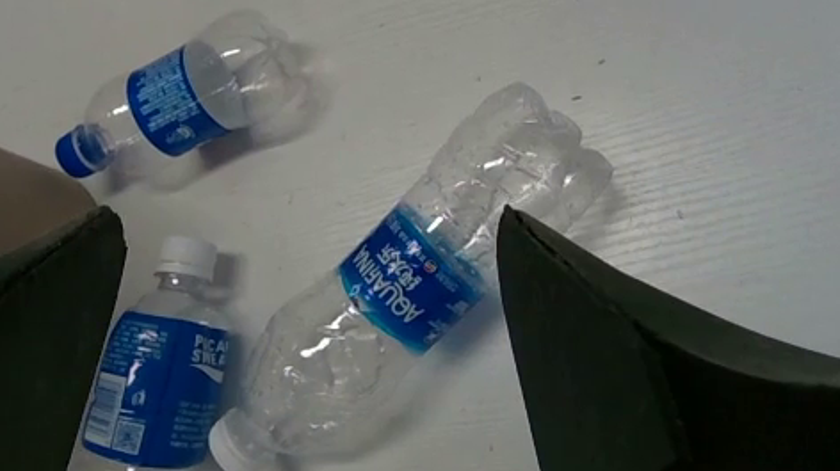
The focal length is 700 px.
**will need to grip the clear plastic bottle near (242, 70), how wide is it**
roughly 5 cm

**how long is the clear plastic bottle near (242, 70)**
roughly 16 cm

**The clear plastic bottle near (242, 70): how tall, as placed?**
roughly 6 cm

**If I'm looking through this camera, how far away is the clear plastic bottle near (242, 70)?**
roughly 38 cm

